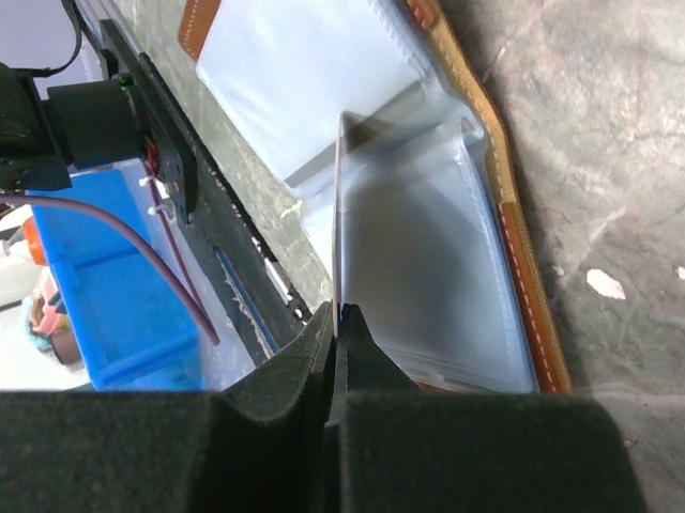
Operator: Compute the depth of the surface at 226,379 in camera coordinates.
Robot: Approx. 47.9 cm.
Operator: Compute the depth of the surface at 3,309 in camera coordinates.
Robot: Approx. 282.3 cm.
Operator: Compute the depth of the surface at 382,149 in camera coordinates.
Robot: Approx. 12.2 cm.
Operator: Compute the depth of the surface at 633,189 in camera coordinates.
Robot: Approx. 8.3 cm.
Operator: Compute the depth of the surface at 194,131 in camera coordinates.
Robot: Approx. 31.6 cm.
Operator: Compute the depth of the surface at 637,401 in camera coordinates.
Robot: Approx. 9.6 cm.
